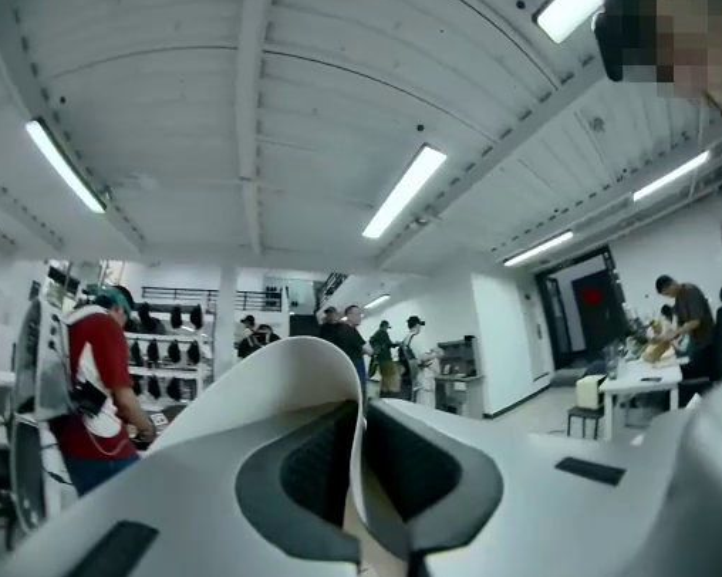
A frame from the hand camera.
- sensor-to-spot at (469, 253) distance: 3.55 meters
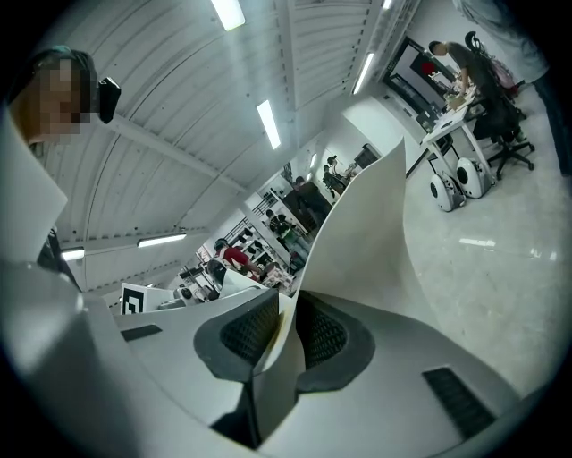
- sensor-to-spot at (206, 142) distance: 1.77 meters
